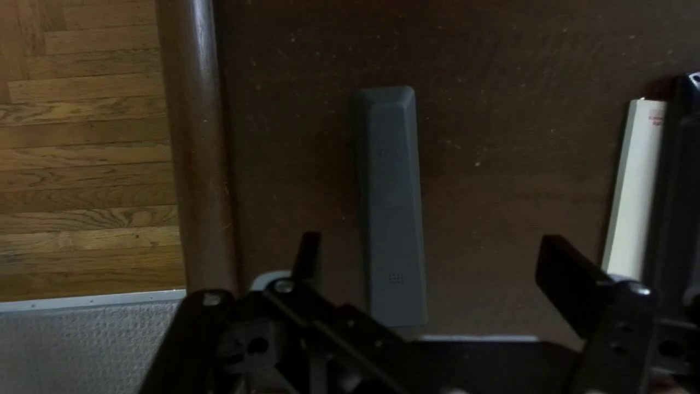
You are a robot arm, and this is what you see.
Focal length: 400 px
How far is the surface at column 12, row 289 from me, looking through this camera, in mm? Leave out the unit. 1038
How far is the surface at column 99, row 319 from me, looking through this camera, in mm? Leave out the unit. 1033
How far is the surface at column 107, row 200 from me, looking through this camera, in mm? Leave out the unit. 1002
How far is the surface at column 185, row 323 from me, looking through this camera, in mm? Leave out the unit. 97
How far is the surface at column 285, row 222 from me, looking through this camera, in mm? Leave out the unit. 315
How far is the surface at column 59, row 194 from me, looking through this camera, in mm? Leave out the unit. 998
